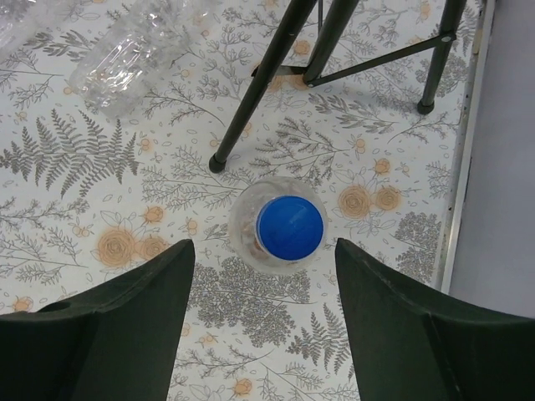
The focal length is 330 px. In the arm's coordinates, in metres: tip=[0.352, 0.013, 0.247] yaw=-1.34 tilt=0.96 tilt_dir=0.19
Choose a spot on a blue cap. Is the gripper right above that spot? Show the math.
Blue cap: at (290, 221)
Spot straight below the gripper: (264, 246)
Offset right in the image ~ 0.011 m
Offset up in the image ~ 0.012 m
Image right, in the arm's axes = (cos(yaw), sin(yaw)) = (cos(-1.34), sin(-1.34)) = (0.229, -0.973)
Image up, in the arm's axes = (-sin(yaw), cos(yaw)) = (0.973, 0.229)
Move = offset right * image right + offset up * image up = 0.011 * (0.229, -0.973) + 0.012 * (0.973, 0.229) = (0.014, -0.008) m
Goal = tip + move = (0.352, 0.013) + (0.014, -0.008) = (0.366, 0.005) m
Length of the move = sqrt(0.014**2 + (-0.008)**2) = 0.016 m
Lined up (within 0.02 m)? 0.016 < 0.02, so yes
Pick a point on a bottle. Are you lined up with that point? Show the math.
Bottle: at (123, 66)
Spot straight below the gripper: (264, 246)
Offset right in the image ~ -0.153 m
Offset up in the image ~ 0.197 m
Image right, in the arm's axes = (cos(yaw), sin(yaw)) = (cos(-1.34), sin(-1.34)) = (0.229, -0.973)
Image up, in the arm's axes = (-sin(yaw), cos(yaw)) = (0.973, 0.229)
Move = offset right * image right + offset up * image up = -0.153 * (0.229, -0.973) + 0.197 * (0.973, 0.229) = (0.157, 0.194) m
Goal = tip + move = (0.352, 0.013) + (0.157, 0.194) = (0.509, 0.207) m
Length of the move = sqrt(0.157**2 + 0.194**2) = 0.250 m
Lined up (within 0.02 m)? 0.250 >= 0.02, so no
